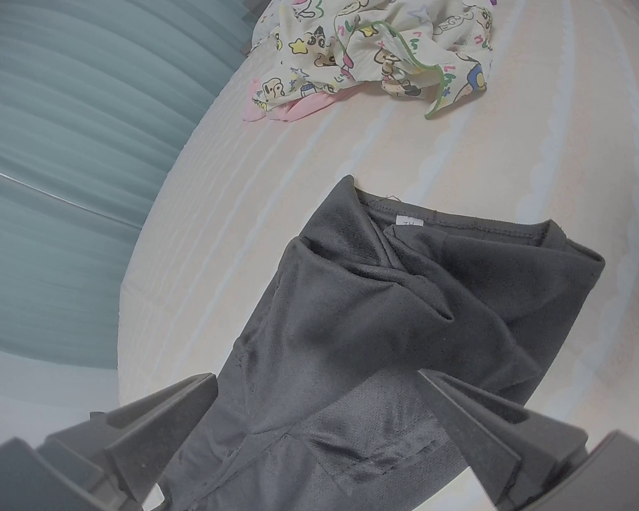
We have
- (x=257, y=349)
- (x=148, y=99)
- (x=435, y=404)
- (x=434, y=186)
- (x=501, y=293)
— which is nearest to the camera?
(x=435, y=404)

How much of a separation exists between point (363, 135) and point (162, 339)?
499mm

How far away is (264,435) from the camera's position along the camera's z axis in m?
0.145

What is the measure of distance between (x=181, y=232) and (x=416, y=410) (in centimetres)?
53.7

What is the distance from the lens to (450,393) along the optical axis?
62mm

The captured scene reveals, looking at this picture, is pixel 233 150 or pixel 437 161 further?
pixel 233 150

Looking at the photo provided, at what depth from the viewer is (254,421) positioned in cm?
15.4

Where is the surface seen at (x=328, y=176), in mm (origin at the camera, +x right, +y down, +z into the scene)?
(9, -80, 216)

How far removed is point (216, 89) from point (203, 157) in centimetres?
103.0

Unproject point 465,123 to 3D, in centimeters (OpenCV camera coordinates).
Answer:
(12.2, -11.1, 14.6)

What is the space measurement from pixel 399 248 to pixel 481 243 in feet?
0.162

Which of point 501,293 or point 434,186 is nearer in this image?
point 501,293

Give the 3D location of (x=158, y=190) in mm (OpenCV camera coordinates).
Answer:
(-1074, -448, 1212)

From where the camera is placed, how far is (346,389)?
0.123 metres

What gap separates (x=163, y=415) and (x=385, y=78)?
27.6cm

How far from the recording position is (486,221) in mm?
120

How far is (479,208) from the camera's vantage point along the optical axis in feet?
0.412

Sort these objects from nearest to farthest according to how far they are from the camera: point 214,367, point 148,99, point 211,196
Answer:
1. point 214,367
2. point 211,196
3. point 148,99

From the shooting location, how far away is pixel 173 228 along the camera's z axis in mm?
509

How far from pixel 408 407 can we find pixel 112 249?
1868 millimetres

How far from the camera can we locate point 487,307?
0.093 meters

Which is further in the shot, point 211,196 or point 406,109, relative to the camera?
point 211,196

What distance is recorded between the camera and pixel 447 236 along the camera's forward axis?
0.117 metres
